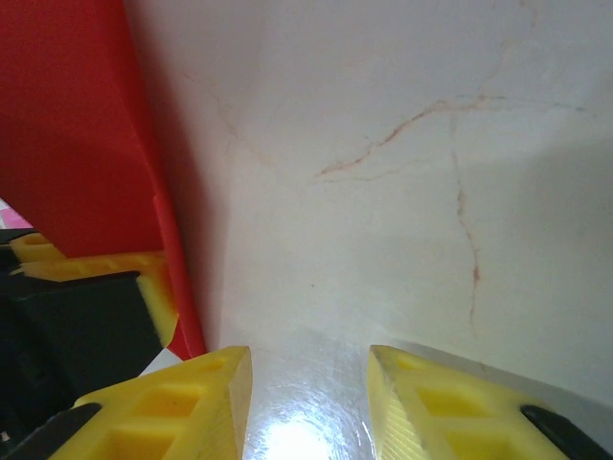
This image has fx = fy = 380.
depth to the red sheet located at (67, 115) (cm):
13.2
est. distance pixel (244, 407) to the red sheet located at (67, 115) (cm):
11.6
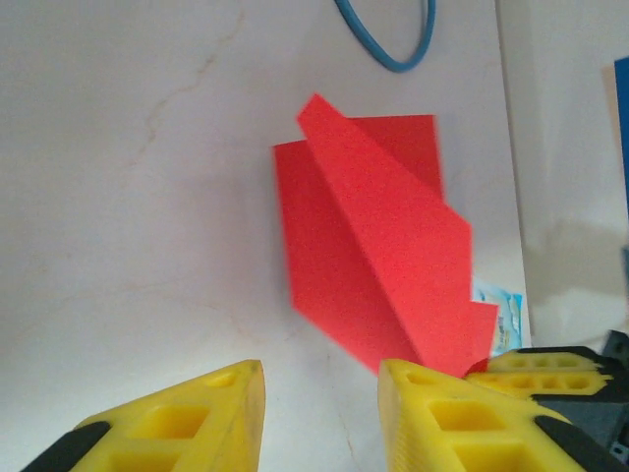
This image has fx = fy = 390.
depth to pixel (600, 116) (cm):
57.0
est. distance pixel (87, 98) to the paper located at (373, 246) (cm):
15.5
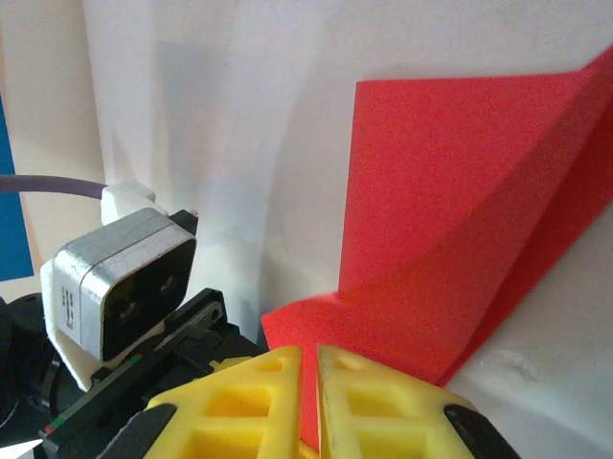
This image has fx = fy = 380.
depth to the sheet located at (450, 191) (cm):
9.8
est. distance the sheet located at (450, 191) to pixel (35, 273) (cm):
75.1
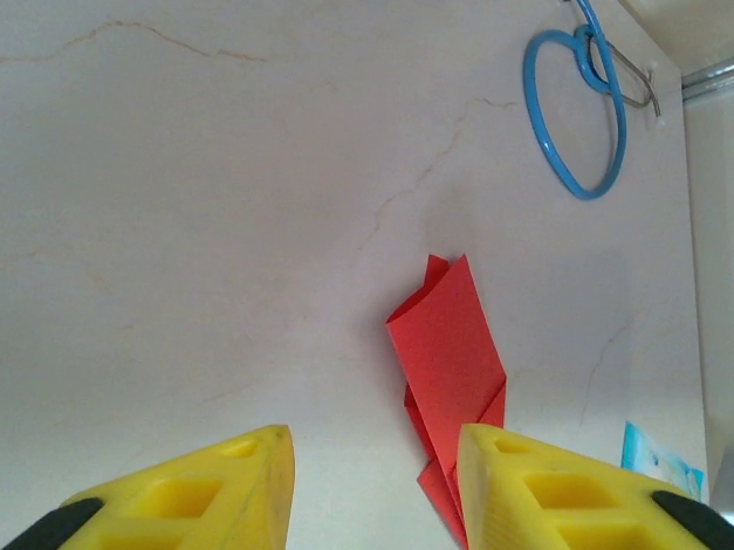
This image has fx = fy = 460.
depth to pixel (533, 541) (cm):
5.5
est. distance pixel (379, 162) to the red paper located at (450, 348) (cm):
12.5
